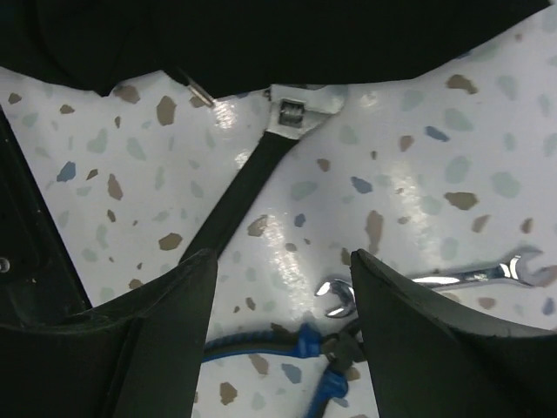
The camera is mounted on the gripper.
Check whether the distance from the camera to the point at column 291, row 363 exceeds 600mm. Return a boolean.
false
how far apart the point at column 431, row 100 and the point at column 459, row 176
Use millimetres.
My estimate is 52mm.
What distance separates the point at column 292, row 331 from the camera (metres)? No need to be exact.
0.25m, roughly.
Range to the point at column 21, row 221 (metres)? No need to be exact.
Its depth is about 0.27m.
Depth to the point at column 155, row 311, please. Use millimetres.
Roughly 81mm from the viewpoint.
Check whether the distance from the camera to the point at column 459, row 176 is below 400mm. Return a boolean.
true
